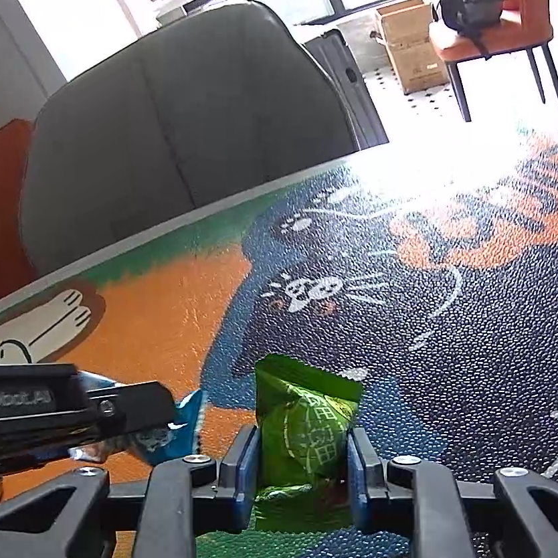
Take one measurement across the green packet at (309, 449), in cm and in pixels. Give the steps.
Real size ≈ 4.6 cm
Opposite edges: (309, 366), (309, 528)
Apparent size = 528 - 366 = 162 px
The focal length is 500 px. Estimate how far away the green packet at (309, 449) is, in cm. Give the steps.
Depth = focal length * real size / apparent size = 500 * 4.6 / 162 = 14.2 cm
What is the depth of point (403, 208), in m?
0.33
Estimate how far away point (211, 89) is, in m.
0.55
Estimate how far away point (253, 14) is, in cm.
50.0
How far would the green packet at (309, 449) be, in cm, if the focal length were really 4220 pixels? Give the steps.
Depth = focal length * real size / apparent size = 4220 * 4.6 / 162 = 119.8 cm
